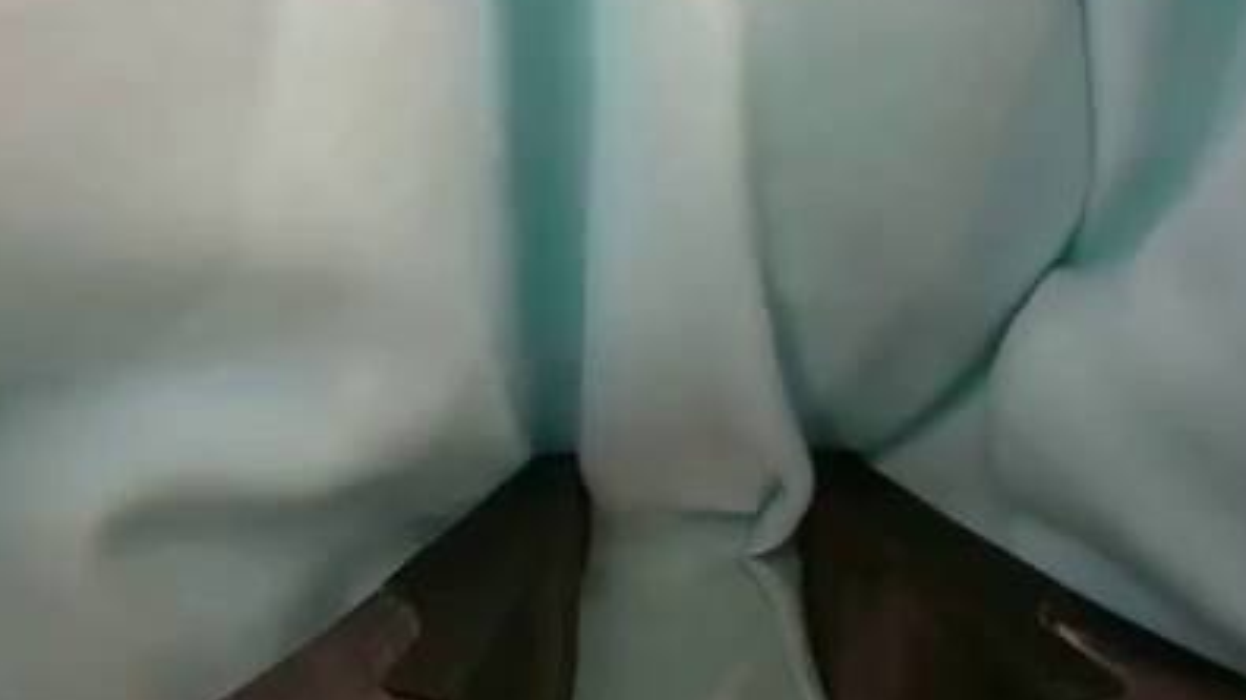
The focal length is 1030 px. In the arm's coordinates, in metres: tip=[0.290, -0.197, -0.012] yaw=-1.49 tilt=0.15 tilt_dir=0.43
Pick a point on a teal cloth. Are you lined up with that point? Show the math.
Teal cloth: pixel (673, 465)
Going straight down, the gripper lands at: (683, 510)
Error right in the image ≈ -0.001 m
Error up in the image ≈ 0.008 m
Image right, in the arm's axes = (cos(yaw), sin(yaw)) = (cos(-1.49), sin(-1.49)) = (0.081, -0.997)
Image up, in the arm's axes = (-sin(yaw), cos(yaw)) = (0.997, 0.081)
Move = error right × image right + error up × image up = -0.001 × (0.081, -0.997) + 0.008 × (0.997, 0.081) = (0.008, 0.002) m
New position = tip + move = (0.290, -0.197) + (0.008, 0.002) = (0.298, -0.195) m
Distance to move = √(0.008² + 0.002²) = 0.008 m
Lined up (within 0.02 m)? 0.008 < 0.02, so yes
